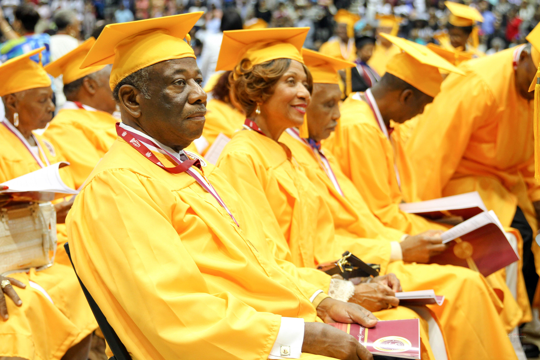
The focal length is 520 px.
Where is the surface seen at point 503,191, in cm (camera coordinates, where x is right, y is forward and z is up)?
(182, 405, -9)

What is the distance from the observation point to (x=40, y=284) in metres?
2.64

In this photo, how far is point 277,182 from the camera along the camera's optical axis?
8.73 ft

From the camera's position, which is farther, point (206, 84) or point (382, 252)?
point (206, 84)

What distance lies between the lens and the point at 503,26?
1424 cm

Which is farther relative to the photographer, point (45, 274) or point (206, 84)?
point (206, 84)

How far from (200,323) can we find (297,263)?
1081mm

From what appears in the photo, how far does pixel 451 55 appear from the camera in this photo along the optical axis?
4539 mm

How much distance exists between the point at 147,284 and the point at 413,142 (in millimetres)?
3113

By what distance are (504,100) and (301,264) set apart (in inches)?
87.7

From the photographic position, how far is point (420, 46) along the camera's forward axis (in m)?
3.88

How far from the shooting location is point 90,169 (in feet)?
11.5

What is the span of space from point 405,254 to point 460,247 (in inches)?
12.7

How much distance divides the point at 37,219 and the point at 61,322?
53 cm

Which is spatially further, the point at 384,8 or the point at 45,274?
the point at 384,8

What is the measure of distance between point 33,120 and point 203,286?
1949mm

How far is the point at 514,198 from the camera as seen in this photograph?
4.02m

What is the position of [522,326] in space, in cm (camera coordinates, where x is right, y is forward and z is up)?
(191, 392, -110)

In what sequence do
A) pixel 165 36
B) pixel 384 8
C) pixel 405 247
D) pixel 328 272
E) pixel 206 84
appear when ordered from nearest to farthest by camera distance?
pixel 165 36 < pixel 328 272 < pixel 405 247 < pixel 206 84 < pixel 384 8

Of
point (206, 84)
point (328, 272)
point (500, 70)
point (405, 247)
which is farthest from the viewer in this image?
point (206, 84)

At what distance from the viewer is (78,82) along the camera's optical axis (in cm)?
385

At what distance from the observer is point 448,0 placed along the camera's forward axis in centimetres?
1469

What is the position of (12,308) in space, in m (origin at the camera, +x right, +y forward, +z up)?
(-1.21, 2.44, -0.60)
